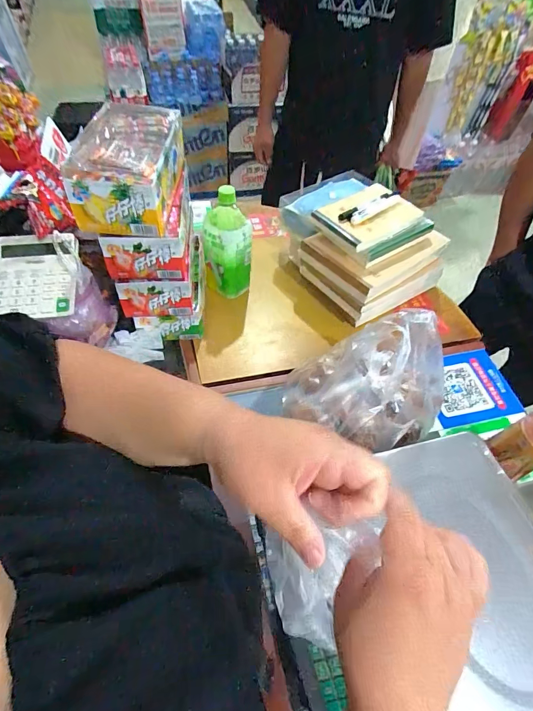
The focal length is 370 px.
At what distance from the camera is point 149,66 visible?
6.238 feet

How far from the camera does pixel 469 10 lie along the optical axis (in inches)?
73.91

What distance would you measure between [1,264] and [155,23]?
1834 mm

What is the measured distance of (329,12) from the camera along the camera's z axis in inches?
49.75

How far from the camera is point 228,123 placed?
2.137 metres

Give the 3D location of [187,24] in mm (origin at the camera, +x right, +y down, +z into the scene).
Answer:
(-371, -1507, 1902)

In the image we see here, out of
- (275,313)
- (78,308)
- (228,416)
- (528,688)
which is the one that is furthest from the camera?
(275,313)

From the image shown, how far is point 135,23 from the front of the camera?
1.883 m

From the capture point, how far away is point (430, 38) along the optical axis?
1.322m

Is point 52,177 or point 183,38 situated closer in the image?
point 52,177

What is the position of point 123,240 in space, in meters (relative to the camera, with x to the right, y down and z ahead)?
(-0.216, -0.166, 0.575)

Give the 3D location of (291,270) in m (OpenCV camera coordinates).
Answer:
(0.056, -0.189, 0.899)

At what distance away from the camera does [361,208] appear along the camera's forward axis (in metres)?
0.765

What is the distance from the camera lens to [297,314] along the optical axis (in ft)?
2.685

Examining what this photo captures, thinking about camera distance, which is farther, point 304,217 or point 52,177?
point 304,217

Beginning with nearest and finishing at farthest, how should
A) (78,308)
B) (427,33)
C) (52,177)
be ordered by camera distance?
(78,308) → (52,177) → (427,33)

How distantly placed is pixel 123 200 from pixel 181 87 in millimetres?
1881

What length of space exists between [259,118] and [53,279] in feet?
6.288

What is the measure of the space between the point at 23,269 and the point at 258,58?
198.5 cm

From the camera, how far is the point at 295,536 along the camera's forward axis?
22.7 cm

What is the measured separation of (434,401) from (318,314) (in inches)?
11.80

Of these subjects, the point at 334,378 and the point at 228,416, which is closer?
the point at 228,416

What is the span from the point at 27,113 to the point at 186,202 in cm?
33.2
